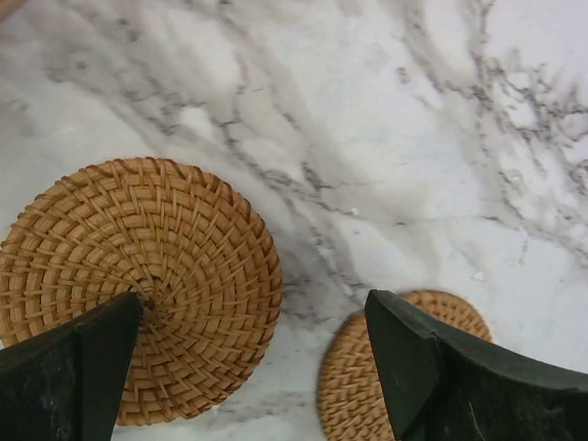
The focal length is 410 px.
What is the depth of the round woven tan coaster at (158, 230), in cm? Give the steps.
Real size ≈ 10.3 cm
Edge pixels: (30, 205), (257, 361)
Apparent size = √((257 - 30)² + (361 - 205)²) = 275 px
Depth = focal length × real size / apparent size = 410 × 10.3 / 275 = 15.4 cm
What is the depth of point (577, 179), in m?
0.212
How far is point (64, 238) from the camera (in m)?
0.142
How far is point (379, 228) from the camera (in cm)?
18.4
